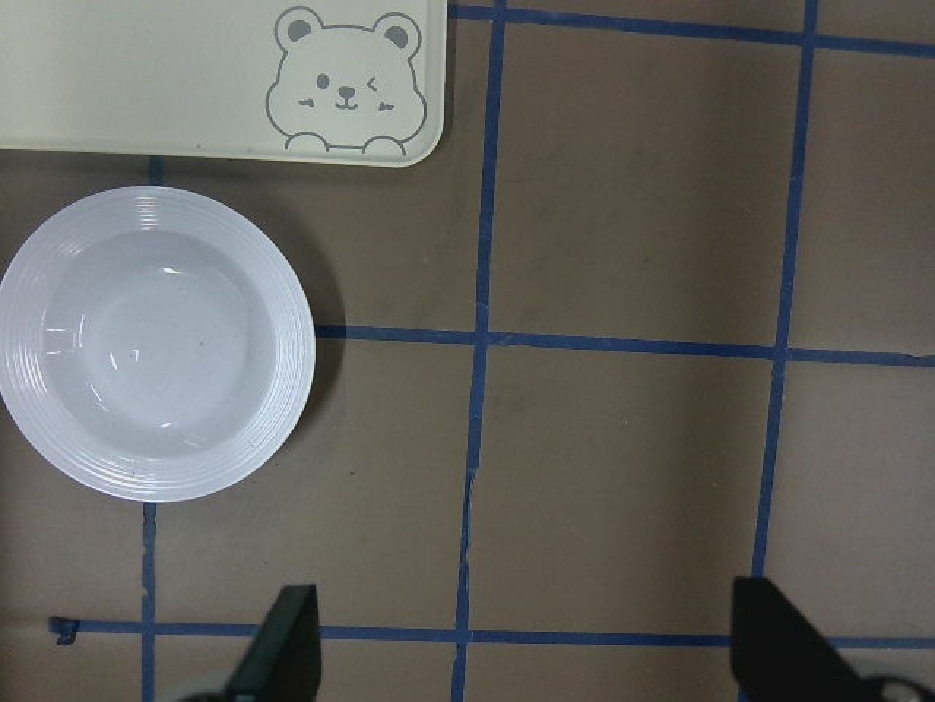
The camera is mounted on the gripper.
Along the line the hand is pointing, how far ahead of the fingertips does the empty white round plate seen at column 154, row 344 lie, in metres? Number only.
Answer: 0.342
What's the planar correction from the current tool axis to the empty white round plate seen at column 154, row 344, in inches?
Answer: left: 9.7; up: 1.2
